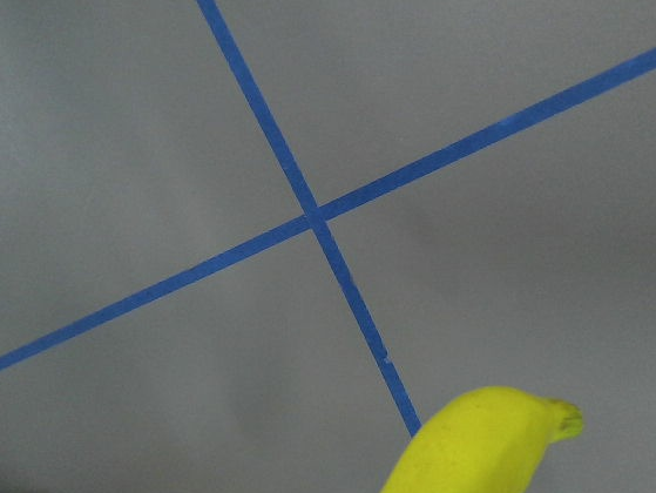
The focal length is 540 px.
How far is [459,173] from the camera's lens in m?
0.314

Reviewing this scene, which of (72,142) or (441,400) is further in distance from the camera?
(72,142)

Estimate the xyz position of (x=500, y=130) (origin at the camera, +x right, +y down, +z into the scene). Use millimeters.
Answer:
(97, -65, 303)

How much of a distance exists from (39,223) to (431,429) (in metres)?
0.329

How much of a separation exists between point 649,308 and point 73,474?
440mm

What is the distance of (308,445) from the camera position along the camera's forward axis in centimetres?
38.0

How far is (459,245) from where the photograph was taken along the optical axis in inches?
12.71

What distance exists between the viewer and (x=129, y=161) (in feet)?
1.198

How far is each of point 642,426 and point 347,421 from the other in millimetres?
182

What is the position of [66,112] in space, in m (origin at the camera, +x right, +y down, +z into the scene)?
(-0.176, -0.091, 0.369)

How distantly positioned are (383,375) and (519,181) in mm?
149

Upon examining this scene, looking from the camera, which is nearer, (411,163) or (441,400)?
(411,163)

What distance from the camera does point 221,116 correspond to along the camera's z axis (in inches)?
13.47

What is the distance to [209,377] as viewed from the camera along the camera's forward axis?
15.26 inches

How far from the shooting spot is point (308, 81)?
32.4 cm

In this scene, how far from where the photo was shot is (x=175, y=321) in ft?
1.261

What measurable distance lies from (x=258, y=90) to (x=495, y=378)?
0.231m

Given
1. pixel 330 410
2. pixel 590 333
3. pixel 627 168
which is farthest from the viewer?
pixel 330 410

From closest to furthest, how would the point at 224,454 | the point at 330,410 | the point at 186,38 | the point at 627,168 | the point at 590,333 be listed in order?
1. the point at 627,168
2. the point at 590,333
3. the point at 186,38
4. the point at 330,410
5. the point at 224,454

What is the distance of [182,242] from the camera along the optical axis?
369 mm

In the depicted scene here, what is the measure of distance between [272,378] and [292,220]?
0.372 ft

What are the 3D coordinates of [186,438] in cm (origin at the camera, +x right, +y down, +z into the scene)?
(-10.6, 14.3, 40.5)

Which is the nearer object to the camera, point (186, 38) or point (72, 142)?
point (186, 38)
